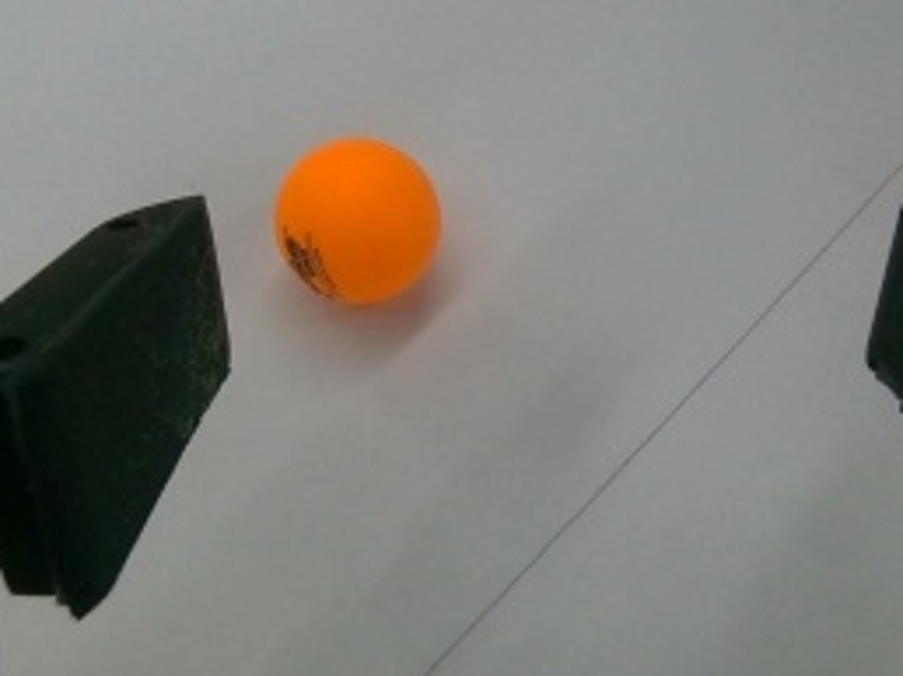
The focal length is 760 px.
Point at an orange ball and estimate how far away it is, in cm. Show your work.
Pixel: (358, 201)
Edge pixels: (300, 161), (416, 278)
Size in pixels = √((416 - 300)² + (278 - 161)²) = 165 px
Real size ≈ 3.8 cm
Distance from the camera = focal length · real size / size in pixels = 760 · 3.8 / 165 = 17.5 cm
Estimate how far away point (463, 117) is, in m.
0.226
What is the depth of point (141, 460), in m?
0.077
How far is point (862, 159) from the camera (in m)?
0.228
